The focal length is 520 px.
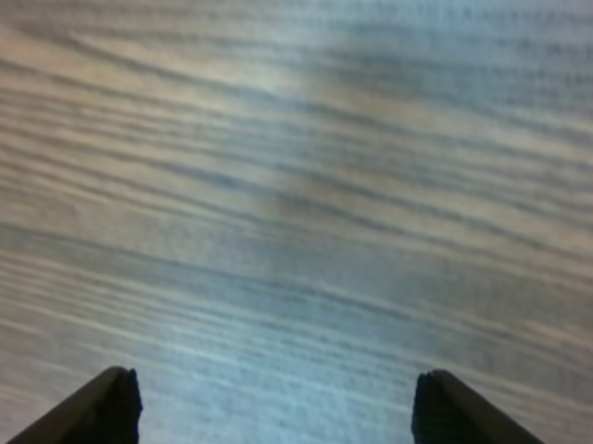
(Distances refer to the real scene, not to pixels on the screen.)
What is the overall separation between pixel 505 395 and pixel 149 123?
0.508ft

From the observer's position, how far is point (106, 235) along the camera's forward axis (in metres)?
0.187

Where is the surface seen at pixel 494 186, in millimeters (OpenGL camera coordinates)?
(63, 12, -167)

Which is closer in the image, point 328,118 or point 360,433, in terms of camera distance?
point 328,118

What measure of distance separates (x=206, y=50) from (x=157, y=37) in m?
0.017

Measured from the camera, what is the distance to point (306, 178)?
0.174m

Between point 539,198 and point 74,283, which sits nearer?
point 539,198

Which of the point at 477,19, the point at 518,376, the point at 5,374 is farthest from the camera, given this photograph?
the point at 5,374

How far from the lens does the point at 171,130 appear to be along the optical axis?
175 millimetres

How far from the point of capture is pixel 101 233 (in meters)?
0.187

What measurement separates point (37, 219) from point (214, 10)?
10.1 cm

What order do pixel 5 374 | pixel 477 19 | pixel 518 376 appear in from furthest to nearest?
pixel 5 374
pixel 518 376
pixel 477 19

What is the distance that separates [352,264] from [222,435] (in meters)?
0.086

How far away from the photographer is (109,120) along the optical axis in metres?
0.177

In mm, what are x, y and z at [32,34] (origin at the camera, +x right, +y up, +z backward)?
(-91, 65, -173)

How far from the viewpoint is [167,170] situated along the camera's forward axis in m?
0.179

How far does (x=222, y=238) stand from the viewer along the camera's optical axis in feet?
0.598

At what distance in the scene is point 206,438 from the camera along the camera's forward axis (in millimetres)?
203

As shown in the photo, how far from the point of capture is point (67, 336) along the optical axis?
0.654ft

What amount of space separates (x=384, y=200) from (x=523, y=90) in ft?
0.176

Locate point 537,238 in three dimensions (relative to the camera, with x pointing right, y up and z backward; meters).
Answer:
(0.077, -0.005, -0.170)

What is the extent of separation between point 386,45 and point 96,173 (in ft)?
0.355

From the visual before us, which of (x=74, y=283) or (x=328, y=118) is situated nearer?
(x=328, y=118)
